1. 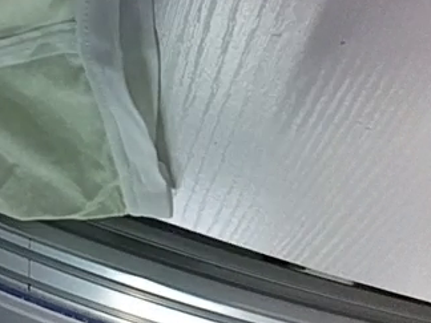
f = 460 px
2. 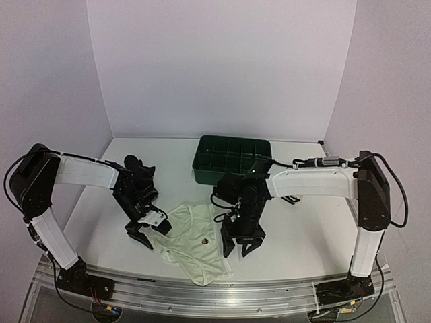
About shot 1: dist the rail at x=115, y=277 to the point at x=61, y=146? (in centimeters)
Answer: 7.1
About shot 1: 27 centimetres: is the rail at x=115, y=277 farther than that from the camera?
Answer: No.
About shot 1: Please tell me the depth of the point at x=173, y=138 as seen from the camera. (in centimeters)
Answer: 15.1
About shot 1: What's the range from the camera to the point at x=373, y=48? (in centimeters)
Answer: 11.8
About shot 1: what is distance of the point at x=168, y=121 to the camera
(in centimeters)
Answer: 14.6
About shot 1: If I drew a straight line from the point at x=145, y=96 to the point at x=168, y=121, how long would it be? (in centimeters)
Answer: 1.2
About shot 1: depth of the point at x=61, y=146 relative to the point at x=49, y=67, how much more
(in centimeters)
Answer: 2.4
